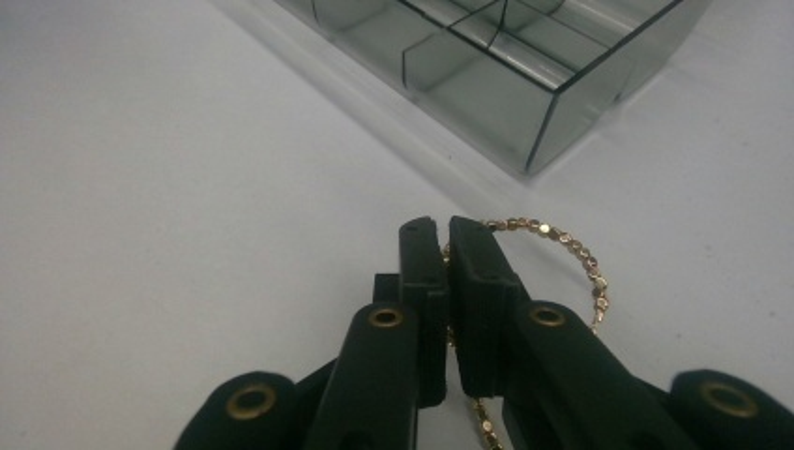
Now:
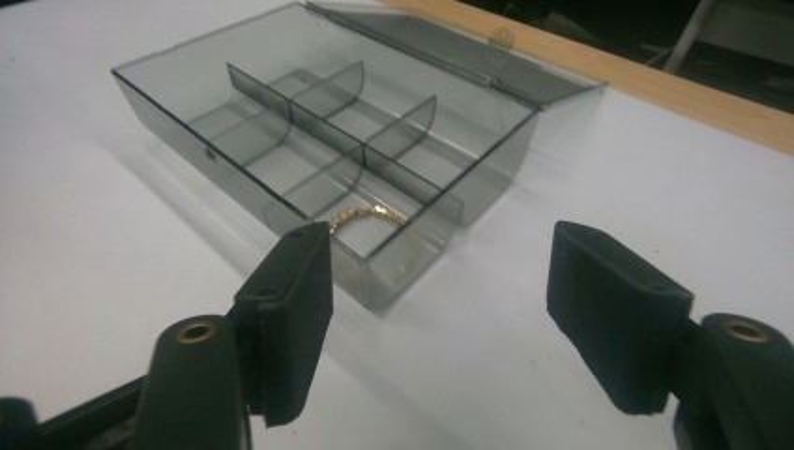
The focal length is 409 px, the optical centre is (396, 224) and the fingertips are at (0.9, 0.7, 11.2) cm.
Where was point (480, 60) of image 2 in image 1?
out of view
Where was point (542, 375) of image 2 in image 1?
[719, 262]
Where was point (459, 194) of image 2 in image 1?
[632, 53]
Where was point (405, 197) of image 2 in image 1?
[551, 62]
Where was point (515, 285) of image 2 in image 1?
[680, 168]
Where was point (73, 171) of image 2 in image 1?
[176, 20]
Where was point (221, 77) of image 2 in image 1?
out of view
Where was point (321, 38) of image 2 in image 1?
out of view
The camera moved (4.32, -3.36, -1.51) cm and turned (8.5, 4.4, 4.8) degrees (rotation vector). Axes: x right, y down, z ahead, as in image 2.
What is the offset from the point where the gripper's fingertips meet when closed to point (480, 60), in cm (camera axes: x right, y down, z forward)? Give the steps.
In image 1: out of view, so can't triangulate
Depth ≈ 30.9 cm
Right of the camera = (x - centre x) · depth / focal length = (480 - 396) · 30.9 / 409 = 6.3 cm
Down from the camera = (y - centre y) · depth / focal length = (60 - 224) · 30.9 / 409 = -12.4 cm
Offset = (right, down, depth) - fingertips = (6.3, -12.4, 30.9) - (0.9, 0.7, 11.2) = (5.4, -13.1, 19.7) cm
Between the fingers? no
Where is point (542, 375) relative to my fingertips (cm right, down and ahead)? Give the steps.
In image 1: (719, 262)
Lens distortion: small
With the camera's turn undone = (719, 262) rotated by (-8.5, -4.4, -4.8) degrees = (681, 295)
Shift in x = 681 - 542 = 139 px
Pixels from centre = 681 - 396 = 285 px
Depth = (focal length · move right - pixels from centre · move ahead) / shift = (409 · 4.32 - 285 · (-1.51)) / 139 = (1766.88 - (-430.35)) / 139 = 2197.23 / 139 = 15.8 cm
Right of the camera = (x - centre x) · depth / focal length = (542 - 396) · 15.8 / 409 = 5.6 cm
Down from the camera = (y - centre y) · depth / focal length = (375 - 224) · 15.8 / 409 = 5.8 cm
Offset = (right, down, depth) - fingertips = (5.6, 5.8, 15.8) - (0.9, 0.7, 11.2) = (4.7, 5.1, 4.6) cm
Between the fingers? no
